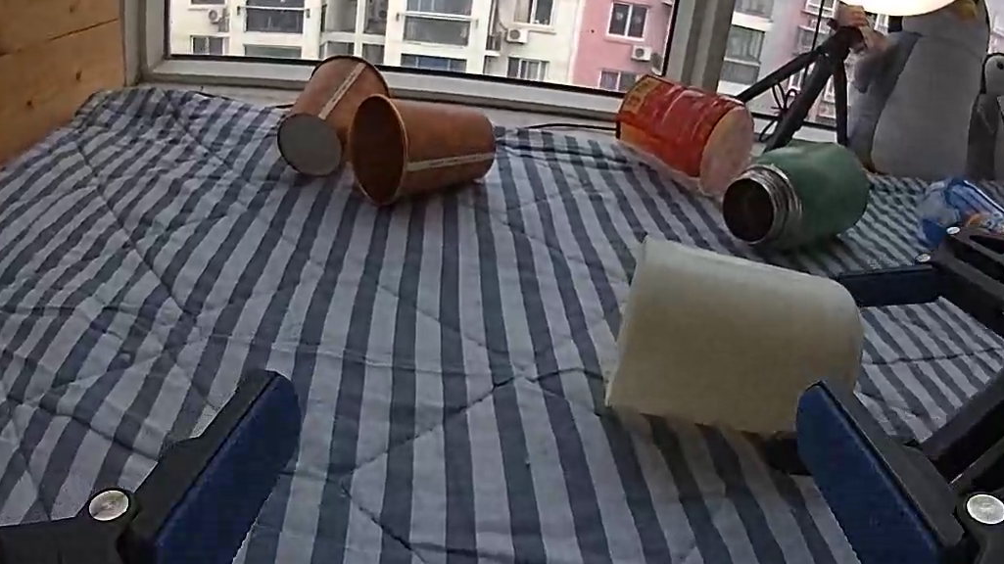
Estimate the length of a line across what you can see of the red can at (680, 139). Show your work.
Real span ≈ 7.2 cm
Endpoints: (665, 166), (708, 92)
Span in pixels = √((708 - 665)² + (166 - 92)²) = 86 px
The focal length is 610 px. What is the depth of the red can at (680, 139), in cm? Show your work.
Distance = focal length × real span / span in pixels = 610 × 7.2 / 86 = 51.1 cm
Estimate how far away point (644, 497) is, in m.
0.203
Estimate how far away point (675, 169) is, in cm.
49.2
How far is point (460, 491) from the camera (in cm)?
19.4
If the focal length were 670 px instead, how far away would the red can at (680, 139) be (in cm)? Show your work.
Distance = focal length × real span / span in pixels = 670 × 7.2 / 86 = 56.1 cm
